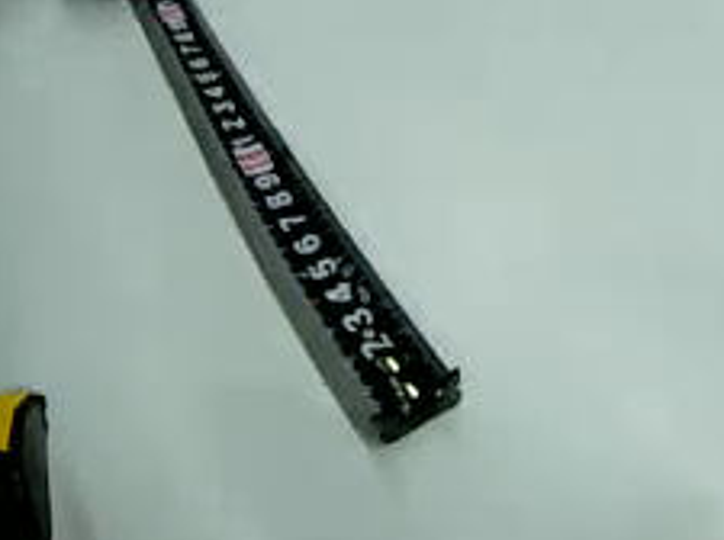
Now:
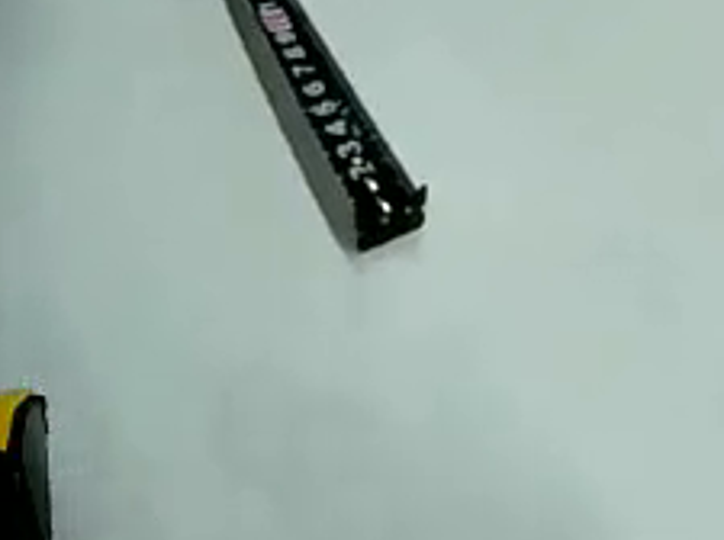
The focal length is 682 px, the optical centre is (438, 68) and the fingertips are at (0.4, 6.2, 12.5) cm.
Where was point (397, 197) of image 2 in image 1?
[424, 377]
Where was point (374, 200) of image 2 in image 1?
[396, 383]
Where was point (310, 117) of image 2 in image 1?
[305, 283]
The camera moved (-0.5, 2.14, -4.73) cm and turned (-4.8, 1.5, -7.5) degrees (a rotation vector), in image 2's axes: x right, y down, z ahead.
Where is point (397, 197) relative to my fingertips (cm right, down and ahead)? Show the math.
In image 1: (424, 377)
Lens distortion: too large to triangulate
Depth by eye ≈ 21.5 cm
Right of the camera = (x - centre x) × depth / focal length = (397 - 438) × 21.5 / 682 = -1.3 cm
Down from the camera = (y - centre y) × depth / focal length = (197 - 68) × 21.5 / 682 = 4.1 cm
Offset = (right, down, depth) - fingertips = (-1.3, 4.1, 21.5) - (0.4, 6.2, 12.5) = (-1.7, -2.1, 9.0) cm
Between the fingers? no
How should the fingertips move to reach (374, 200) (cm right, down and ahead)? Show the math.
In image 1: (396, 383)
Lens distortion: too large to triangulate
Depth by eye ≈ 21.4 cm
Right of the camera = (x - centre x) × depth / focal length = (374 - 438) × 21.4 / 682 = -2.0 cm
Down from the camera = (y - centre y) × depth / focal length = (200 - 68) × 21.4 / 682 = 4.1 cm
Offset = (right, down, depth) - fingertips = (-2.0, 4.1, 21.4) - (0.4, 6.2, 12.5) = (-2.4, -2.1, 8.9) cm
Between the fingers? no
